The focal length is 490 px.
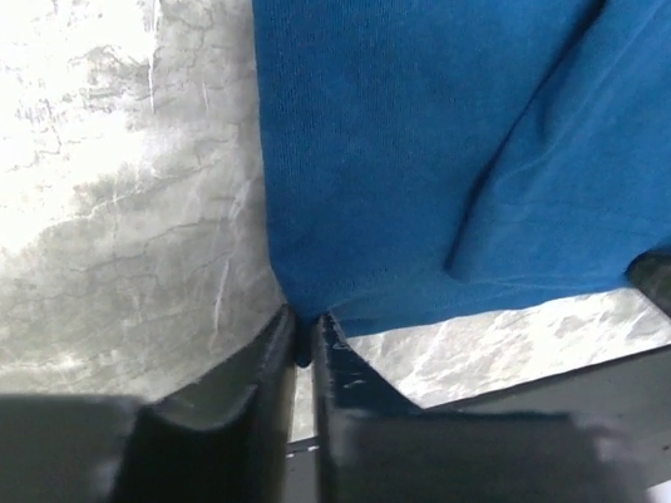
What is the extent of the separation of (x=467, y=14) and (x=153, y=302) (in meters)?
0.112

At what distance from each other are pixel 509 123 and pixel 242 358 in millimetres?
105

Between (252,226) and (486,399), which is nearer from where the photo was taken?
(252,226)

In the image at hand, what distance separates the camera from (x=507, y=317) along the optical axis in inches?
7.64

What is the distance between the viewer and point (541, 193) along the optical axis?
6.24 inches

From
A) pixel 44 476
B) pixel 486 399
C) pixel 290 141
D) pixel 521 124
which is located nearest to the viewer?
pixel 44 476

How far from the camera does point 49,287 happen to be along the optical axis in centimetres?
11.9

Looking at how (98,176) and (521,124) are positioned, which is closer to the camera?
(98,176)

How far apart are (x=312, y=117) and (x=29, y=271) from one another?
79mm

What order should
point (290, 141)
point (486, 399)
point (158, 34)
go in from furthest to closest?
1. point (486, 399)
2. point (290, 141)
3. point (158, 34)

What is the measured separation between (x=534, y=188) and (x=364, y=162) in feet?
0.192

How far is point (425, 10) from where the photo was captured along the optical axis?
0.398ft

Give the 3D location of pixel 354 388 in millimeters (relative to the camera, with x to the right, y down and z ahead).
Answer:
(3, 23, 84)

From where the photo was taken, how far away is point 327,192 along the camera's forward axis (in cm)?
13.5

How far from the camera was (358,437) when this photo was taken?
3.7 cm

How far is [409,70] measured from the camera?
0.128 metres

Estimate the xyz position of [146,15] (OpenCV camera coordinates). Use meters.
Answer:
(-0.040, -0.049, 0.101)

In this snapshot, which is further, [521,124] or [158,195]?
[521,124]

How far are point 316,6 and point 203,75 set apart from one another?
0.030m

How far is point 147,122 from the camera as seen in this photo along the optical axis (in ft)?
0.364

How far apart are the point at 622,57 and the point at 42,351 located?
0.183m

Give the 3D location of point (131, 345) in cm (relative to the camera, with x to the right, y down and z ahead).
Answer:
(-5.7, 2.6, 13.5)

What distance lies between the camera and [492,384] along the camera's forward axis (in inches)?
8.30
